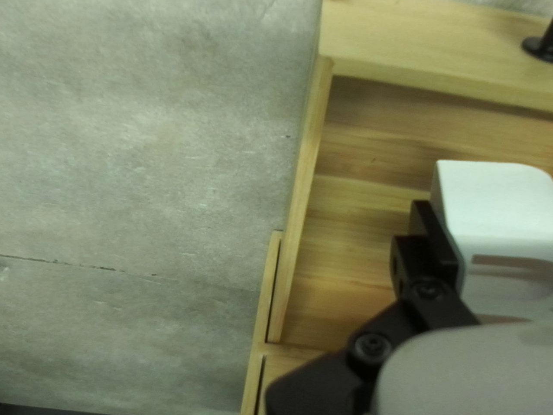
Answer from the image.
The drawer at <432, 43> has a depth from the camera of 146 millimeters.
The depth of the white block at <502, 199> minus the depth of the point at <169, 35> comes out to -52 millimeters.
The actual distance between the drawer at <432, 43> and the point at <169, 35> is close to 119 millimeters.
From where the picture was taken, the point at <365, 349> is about 100 millimeters away.
